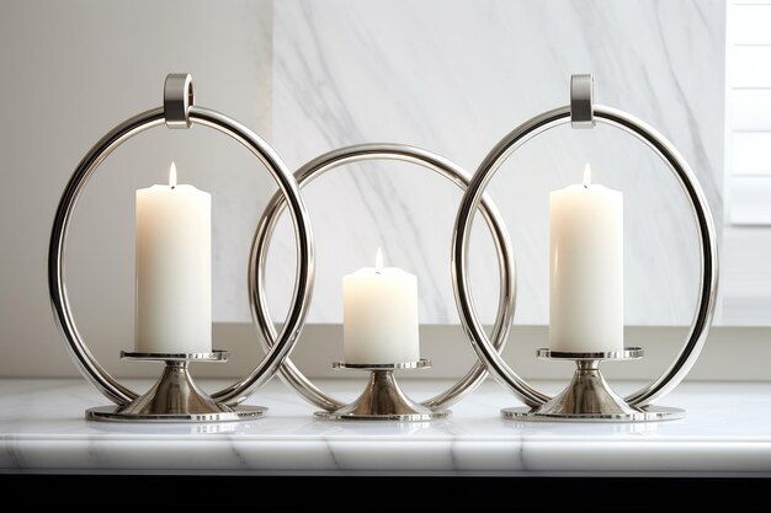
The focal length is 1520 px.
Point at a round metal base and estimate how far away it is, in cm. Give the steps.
Position in the image: (175, 417)
Opposite edges: (86, 416), (264, 413)
Size in the image = sqrt((264 - 86)^2 + (416 - 413)^2) = 178 px
Actual size ≈ 17.3 cm
Depth = focal length * actual size / size in the image = 1520 * 17.3 / 178 = 147.7 cm
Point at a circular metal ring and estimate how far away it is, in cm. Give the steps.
Position in the image: (703, 236)
Opposite edges: (474, 177), (706, 330)
Size in the image = sqrt((706 - 474)^2 + (330 - 177)^2) = 278 px
Actual size ≈ 27.5 cm
Depth = focal length * actual size / size in the image = 1520 * 27.5 / 278 = 150.4 cm
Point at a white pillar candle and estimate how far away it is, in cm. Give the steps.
Position in the image: (174, 268)
Opposite edges: (171, 163), (174, 352)
Size in the image = sqrt((174 - 171)^2 + (352 - 163)^2) = 189 px
Actual size ≈ 18.5 cm
Depth = focal length * actual size / size in the image = 1520 * 18.5 / 189 = 148.8 cm
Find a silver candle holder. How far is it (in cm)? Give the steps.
Position in the image: (176, 372)
Opposite edges: (174, 421), (186, 74)
Size in the image = sqrt((186 - 174)^2 + (421 - 74)^2) = 347 px
Actual size ≈ 34.5 cm
Depth = focal length * actual size / size in the image = 1520 * 34.5 / 347 = 151.1 cm
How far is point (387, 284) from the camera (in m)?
1.529
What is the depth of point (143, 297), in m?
1.490
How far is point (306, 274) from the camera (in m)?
1.509
